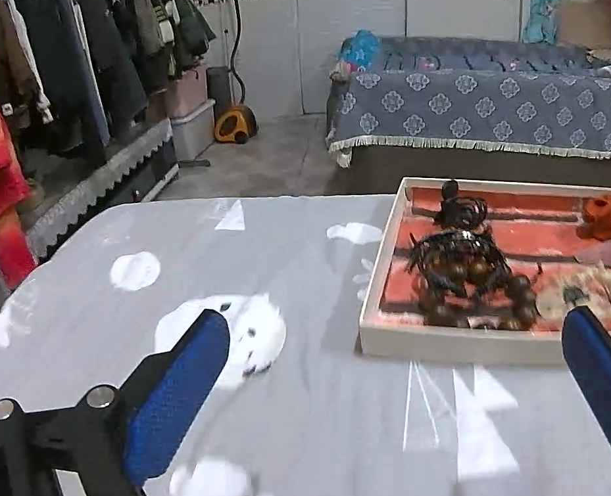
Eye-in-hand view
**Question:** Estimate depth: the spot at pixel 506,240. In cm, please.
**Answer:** roughly 37.2 cm

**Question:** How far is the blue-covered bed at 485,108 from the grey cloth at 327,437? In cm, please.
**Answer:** roughly 146.1 cm

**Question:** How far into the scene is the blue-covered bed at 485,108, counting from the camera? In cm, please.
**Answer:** roughly 136.3 cm

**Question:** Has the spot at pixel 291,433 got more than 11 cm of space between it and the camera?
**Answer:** yes

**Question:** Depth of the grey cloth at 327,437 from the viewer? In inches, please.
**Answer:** roughly 9.1 in

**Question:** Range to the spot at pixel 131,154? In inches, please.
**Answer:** roughly 79.5 in

